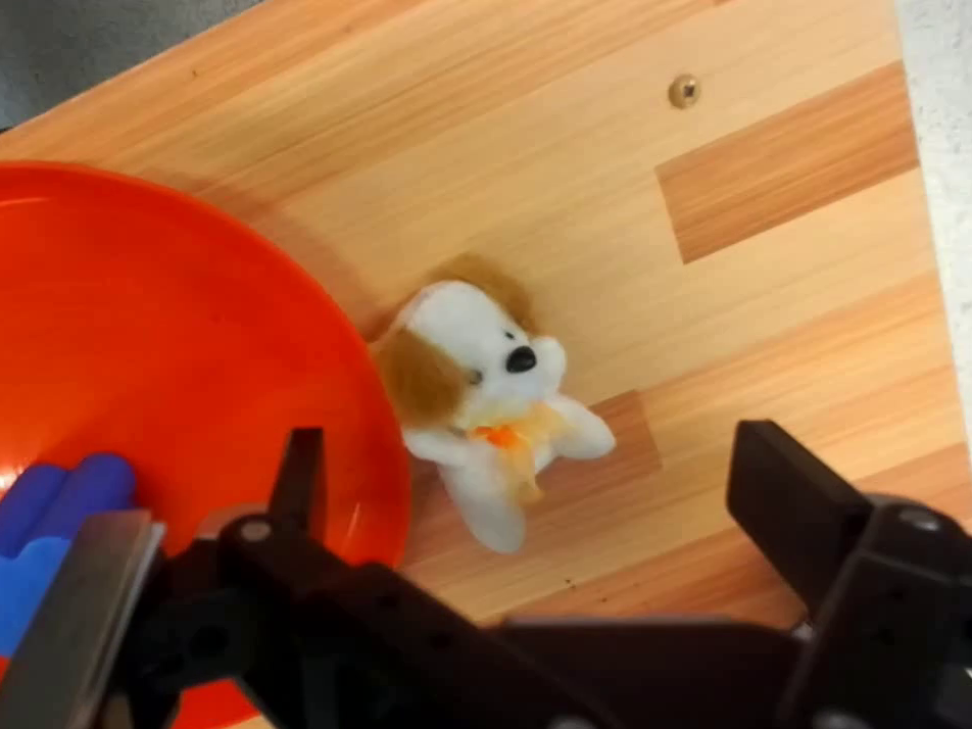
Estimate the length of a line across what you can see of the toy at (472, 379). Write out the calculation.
Real span: about 6.3 cm
Edge pixels: (410, 297), (541, 470)
Span in the image = sqrt((541 - 410)^2 + (470 - 297)^2) = 217 px
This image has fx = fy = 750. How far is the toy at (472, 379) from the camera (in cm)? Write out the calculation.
Distance from the camera = focal length * real span / span in the image = 750 * 6.3 / 217 = 21.8 cm
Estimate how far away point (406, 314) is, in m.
0.21
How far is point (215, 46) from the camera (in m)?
0.20
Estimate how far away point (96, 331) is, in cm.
22.1
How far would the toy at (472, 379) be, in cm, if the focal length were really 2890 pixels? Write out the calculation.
Distance from the camera = focal length * real span / span in the image = 2890 * 6.3 / 217 = 83.9 cm
